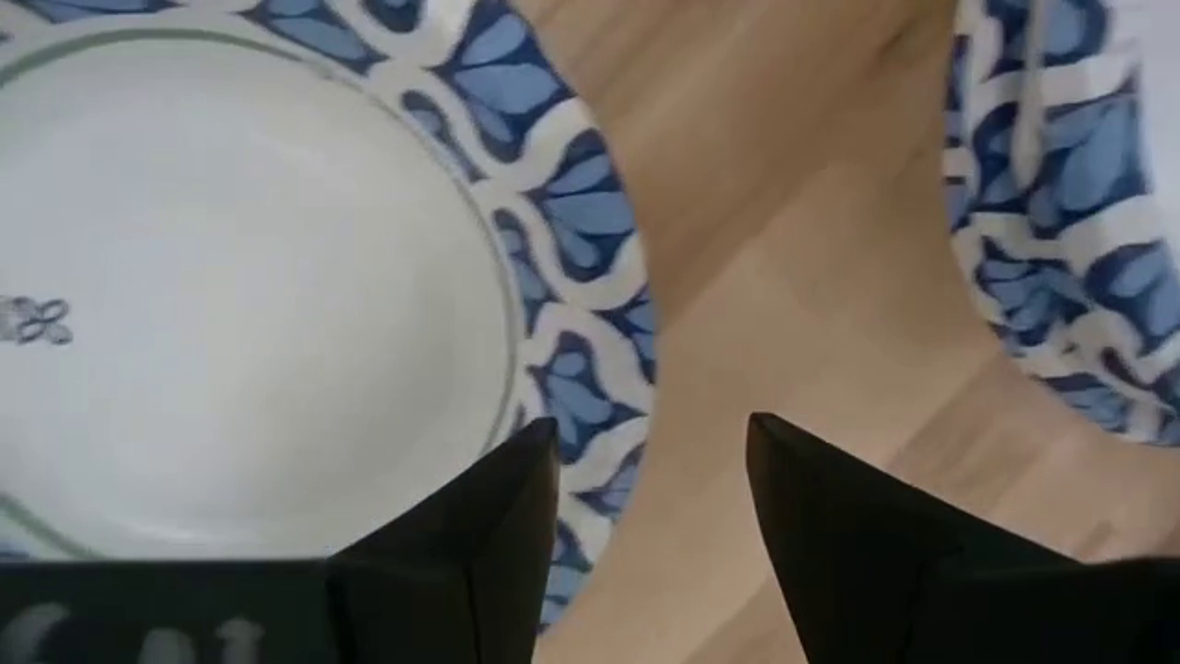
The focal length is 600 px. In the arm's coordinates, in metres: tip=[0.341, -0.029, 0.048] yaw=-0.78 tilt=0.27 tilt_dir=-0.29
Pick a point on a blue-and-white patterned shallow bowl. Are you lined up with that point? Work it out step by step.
Blue-and-white patterned shallow bowl: at (1059, 224)
Going straight down, the gripper lands at: (630, 417)
Error right in the picture ~ 0.073 m
Error up in the picture ~ 0.040 m
Picture right, in the arm's axes = (cos(yaw), sin(yaw)) = (cos(-0.78), sin(-0.78)) = (0.711, -0.703)
Picture up, in the arm's axes = (-sin(yaw), cos(yaw)) = (0.703, 0.711)
Move = error right * picture right + error up * picture up = 0.073 * (0.711, -0.703) + 0.040 * (0.703, 0.711) = (0.080, -0.023) m
New position = tip + move = (0.341, -0.029) + (0.080, -0.023) = (0.421, -0.052) m
Length of the move = sqrt(0.080**2 + (-0.023)**2) = 0.083 m
Lined up (within 0.02 m)? 0.083 >= 0.02, so no
